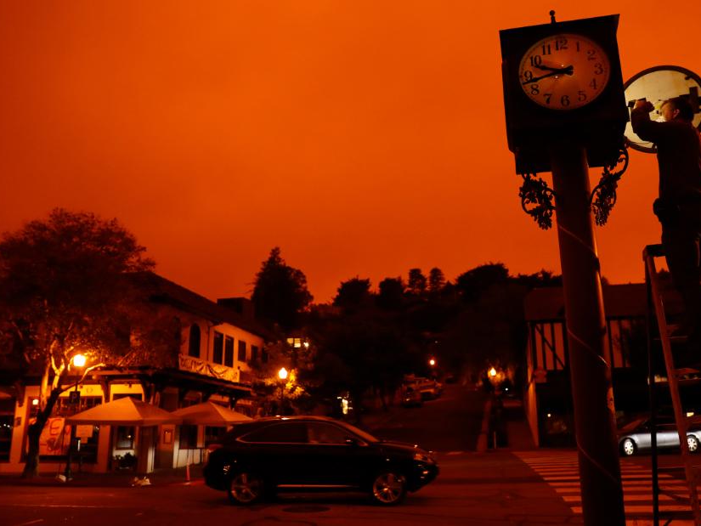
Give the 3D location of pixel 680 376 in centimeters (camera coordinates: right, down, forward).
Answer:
(207, 72, 373)

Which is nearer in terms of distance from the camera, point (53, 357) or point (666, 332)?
point (666, 332)

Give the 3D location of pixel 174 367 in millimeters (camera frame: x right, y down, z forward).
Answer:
(-7196, 4300, 25813)

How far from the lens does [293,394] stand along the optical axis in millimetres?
34258

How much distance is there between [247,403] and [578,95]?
1319 inches

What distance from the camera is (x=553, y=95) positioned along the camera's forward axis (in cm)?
465

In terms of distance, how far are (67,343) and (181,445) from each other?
25.0 feet

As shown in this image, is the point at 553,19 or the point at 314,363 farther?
the point at 314,363

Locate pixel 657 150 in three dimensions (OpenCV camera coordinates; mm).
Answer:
(2111, -772, 4097)

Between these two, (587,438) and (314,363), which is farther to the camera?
(314,363)

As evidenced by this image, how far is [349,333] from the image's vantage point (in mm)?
42192

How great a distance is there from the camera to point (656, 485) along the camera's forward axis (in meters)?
3.63

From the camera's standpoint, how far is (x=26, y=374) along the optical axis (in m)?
27.0

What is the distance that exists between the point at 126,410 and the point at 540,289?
22.1 meters

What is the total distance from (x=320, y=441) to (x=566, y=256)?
9829mm

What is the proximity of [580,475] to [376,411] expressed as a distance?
51671mm

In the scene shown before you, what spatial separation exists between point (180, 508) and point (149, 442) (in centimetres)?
1358

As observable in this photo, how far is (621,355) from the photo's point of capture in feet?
98.7

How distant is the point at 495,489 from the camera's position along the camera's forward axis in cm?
1417

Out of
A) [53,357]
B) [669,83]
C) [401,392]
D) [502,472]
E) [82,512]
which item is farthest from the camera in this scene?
[401,392]

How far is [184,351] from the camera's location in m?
27.8

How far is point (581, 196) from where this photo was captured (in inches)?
174

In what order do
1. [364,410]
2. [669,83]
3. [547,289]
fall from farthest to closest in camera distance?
[364,410] → [547,289] → [669,83]
